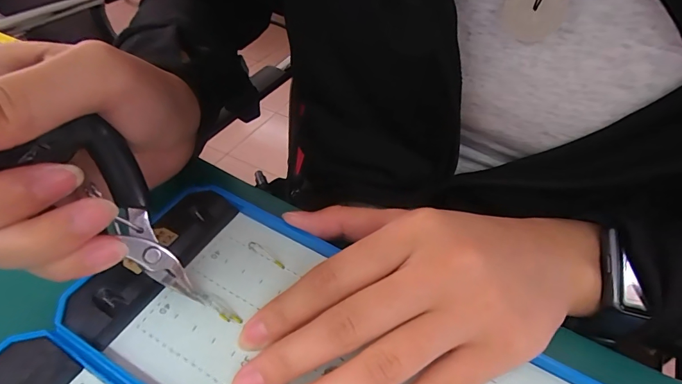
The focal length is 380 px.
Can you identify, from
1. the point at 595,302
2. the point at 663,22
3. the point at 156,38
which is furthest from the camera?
the point at 156,38

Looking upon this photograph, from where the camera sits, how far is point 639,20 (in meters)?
0.152

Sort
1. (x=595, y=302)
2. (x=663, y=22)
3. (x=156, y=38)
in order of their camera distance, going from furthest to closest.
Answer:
(x=156, y=38) → (x=595, y=302) → (x=663, y=22)

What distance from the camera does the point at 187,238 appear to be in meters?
0.183

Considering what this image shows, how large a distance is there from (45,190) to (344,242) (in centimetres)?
11.5

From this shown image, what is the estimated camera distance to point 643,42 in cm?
15.4

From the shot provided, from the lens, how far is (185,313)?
0.530 ft

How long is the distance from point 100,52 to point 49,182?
4.5 cm

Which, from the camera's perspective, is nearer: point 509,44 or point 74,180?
point 74,180

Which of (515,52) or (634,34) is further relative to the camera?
(515,52)

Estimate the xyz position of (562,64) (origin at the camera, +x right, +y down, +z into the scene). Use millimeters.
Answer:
(102, -58, 173)

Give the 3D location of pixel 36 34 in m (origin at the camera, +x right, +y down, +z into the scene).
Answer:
(-0.499, -0.257, 0.632)

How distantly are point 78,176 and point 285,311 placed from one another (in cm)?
8.5

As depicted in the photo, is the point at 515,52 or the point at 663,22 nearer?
the point at 663,22

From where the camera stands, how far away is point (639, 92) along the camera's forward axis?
163 mm

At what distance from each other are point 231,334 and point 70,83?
0.349 feet

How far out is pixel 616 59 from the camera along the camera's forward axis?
0.162 meters

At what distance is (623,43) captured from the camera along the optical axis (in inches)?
6.22

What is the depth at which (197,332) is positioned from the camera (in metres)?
0.157

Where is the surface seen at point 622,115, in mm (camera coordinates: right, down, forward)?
(127, -34, 170)

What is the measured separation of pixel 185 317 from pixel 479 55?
7.24 inches

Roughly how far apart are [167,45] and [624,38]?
0.690 feet

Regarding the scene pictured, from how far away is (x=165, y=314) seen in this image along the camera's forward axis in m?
0.162
